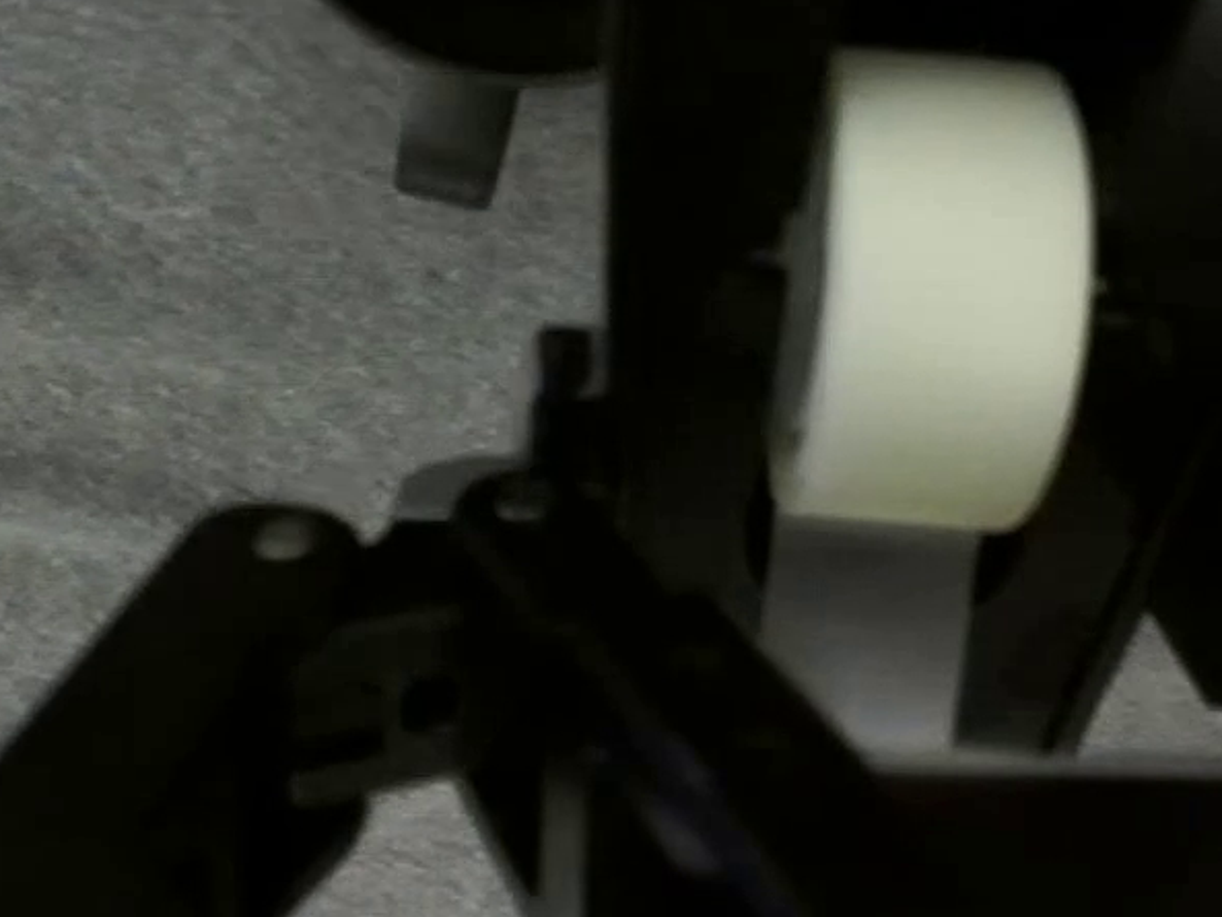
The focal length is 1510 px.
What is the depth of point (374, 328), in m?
0.339
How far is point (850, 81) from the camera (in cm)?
13.9
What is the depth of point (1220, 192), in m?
0.138
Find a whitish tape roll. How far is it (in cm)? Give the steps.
Position in the image: (938, 250)
Opposite edges: (914, 524), (962, 59)
Size in pixels = sqrt((962 - 914)^2 + (524 - 59)^2) = 467 px
Physical size: about 4.5 cm
Depth = focal length * physical size / size in pixels = 1510 * 4.5 / 467 = 14.6 cm
